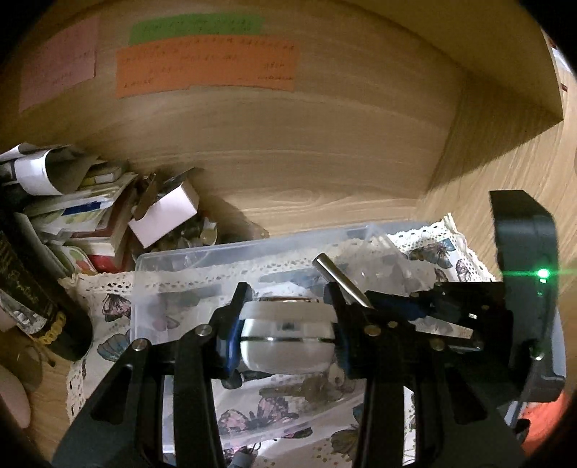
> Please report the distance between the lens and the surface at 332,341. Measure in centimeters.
8.2 cm
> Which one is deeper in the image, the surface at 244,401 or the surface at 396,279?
The surface at 396,279
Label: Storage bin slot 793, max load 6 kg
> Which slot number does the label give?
The label gives slot number 793.
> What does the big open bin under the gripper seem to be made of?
Clear plastic
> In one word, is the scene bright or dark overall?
Bright
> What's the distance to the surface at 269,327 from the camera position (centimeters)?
8.2 cm
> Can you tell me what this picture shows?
A black robotic gripper holds a rounded white object over a clear plastic bin on a patterned cloth, with papers and other clutter beside a wooden panel.
